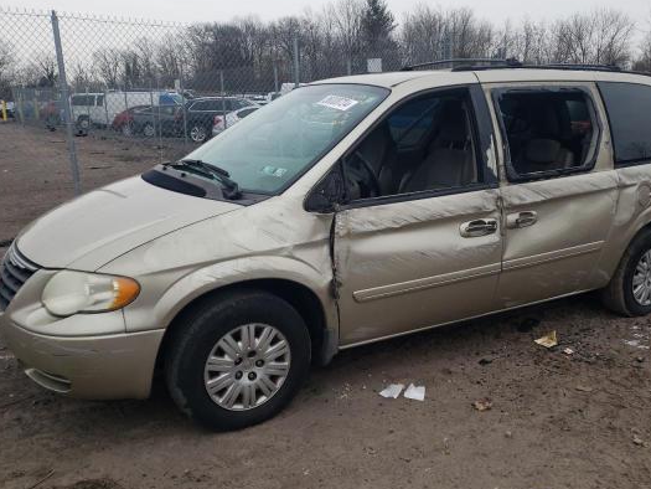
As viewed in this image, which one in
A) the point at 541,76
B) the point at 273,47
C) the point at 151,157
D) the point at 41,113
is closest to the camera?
the point at 541,76

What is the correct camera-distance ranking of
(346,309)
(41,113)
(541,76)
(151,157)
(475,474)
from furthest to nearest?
(41,113) → (151,157) → (541,76) → (346,309) → (475,474)

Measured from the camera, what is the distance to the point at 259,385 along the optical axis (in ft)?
10.9

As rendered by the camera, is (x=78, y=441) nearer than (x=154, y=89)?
Yes

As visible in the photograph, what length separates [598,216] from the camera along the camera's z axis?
4251 mm

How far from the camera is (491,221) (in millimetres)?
3815

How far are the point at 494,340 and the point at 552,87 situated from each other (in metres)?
1.77

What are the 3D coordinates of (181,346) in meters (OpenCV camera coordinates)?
(-0.69, 0.49, 3.07)

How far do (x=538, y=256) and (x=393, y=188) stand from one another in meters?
1.04

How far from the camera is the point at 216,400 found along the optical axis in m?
3.20

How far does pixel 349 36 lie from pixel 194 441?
1274 centimetres

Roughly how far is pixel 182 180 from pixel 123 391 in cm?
127

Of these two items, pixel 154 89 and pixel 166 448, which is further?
pixel 154 89

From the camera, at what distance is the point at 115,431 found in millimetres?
3373

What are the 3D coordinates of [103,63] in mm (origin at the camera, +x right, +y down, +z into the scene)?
(-3731, -3036, 10952)

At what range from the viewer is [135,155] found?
58.8 feet

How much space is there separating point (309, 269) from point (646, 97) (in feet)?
9.85

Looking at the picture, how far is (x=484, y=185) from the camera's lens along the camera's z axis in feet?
12.5

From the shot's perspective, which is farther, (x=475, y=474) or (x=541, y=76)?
(x=541, y=76)

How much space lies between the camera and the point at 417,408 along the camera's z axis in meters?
3.51

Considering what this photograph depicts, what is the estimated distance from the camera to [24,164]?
53.9ft

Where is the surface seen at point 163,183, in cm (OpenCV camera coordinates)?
(-95, -36, 379)

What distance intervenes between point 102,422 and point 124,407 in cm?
17
